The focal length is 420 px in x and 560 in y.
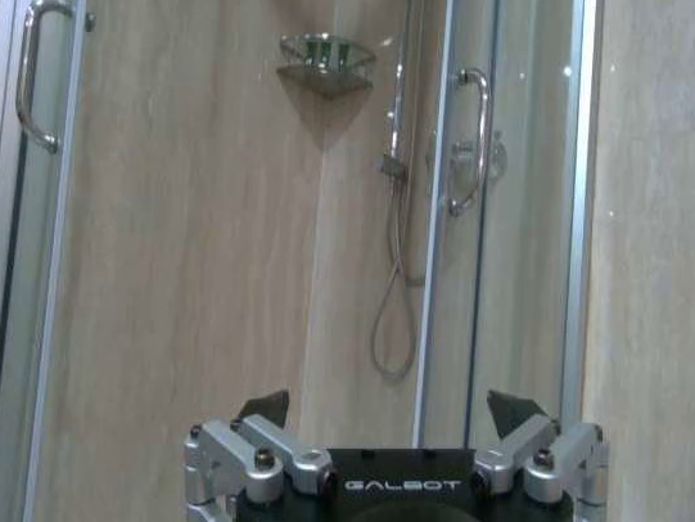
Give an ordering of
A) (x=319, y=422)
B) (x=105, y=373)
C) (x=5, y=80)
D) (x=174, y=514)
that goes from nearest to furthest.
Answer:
(x=5, y=80)
(x=105, y=373)
(x=174, y=514)
(x=319, y=422)

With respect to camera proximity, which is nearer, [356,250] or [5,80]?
[5,80]

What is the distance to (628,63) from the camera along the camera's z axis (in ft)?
2.62

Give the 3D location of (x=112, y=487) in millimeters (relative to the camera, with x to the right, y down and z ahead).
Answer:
(-573, 416, 1046)

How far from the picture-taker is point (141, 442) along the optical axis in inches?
42.97

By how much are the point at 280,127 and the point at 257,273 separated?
1.163ft

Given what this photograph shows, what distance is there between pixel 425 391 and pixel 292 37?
1.08m

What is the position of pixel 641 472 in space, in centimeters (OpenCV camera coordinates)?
(54.0, 29.1, 73.2)

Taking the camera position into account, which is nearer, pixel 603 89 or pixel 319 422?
pixel 603 89

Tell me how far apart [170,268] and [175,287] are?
1.65 inches

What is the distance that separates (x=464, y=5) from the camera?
1.908 feet

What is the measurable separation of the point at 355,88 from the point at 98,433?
1006mm

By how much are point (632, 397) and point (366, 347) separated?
0.67 meters

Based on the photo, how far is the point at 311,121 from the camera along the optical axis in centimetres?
142.1

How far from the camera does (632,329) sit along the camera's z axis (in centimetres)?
75.8

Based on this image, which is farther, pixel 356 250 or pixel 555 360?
pixel 356 250

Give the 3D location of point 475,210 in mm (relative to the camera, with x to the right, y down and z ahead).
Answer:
(182, -54, 579)

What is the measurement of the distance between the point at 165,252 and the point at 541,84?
3.175 feet

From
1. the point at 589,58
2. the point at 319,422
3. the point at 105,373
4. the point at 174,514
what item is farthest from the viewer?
the point at 319,422

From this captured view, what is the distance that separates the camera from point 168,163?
1119 mm

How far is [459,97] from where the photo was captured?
60.0cm

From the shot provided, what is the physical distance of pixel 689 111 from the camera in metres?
0.73

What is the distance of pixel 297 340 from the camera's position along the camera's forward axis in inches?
55.66
